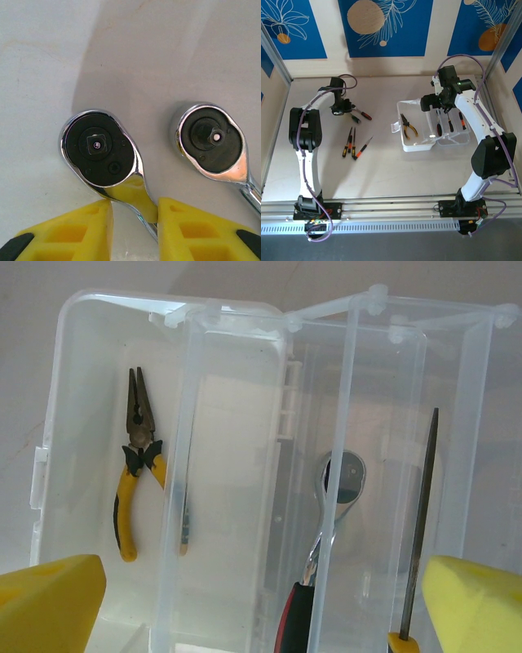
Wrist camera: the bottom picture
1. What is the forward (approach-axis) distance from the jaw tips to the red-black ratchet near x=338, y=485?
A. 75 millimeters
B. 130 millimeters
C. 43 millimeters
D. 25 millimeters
A
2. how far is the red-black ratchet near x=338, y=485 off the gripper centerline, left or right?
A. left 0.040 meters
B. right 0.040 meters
B
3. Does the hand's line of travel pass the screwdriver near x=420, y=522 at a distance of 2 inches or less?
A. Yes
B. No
B
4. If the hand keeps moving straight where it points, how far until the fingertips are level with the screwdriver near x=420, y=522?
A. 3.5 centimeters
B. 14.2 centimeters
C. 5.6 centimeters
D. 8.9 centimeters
C
